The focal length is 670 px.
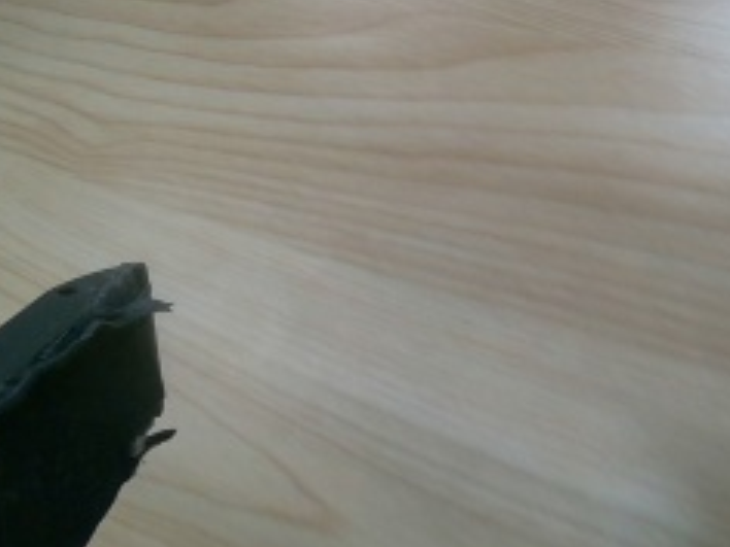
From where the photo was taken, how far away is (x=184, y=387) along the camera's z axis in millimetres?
134

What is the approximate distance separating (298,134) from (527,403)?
0.087 metres

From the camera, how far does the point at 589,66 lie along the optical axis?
16.2 cm

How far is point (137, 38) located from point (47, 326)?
15.1cm

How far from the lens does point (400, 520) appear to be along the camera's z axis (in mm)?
114

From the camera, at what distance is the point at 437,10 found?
18.3 centimetres

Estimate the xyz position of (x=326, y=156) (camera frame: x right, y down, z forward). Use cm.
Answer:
(-0.9, -2.8, 16.2)

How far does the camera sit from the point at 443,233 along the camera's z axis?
143mm

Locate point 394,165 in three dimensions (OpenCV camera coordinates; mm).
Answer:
(7, -25, 156)

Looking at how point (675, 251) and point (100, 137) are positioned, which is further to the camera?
point (100, 137)

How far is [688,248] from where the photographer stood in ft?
0.431

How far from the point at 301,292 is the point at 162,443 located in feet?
0.129

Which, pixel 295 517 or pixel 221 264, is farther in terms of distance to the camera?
pixel 221 264

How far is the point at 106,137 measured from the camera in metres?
0.180

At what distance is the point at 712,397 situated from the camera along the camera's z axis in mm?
115

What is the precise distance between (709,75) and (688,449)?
0.304 ft

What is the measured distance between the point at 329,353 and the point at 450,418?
0.089 feet

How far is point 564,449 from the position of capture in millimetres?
115

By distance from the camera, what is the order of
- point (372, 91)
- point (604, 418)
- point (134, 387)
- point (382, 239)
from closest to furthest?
point (134, 387) → point (604, 418) → point (382, 239) → point (372, 91)

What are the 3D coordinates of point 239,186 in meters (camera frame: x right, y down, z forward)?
(-0.029, -0.021, 0.161)

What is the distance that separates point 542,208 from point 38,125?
0.138 m

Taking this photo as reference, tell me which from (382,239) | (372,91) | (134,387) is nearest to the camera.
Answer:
(134,387)

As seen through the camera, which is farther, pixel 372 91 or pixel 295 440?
pixel 372 91
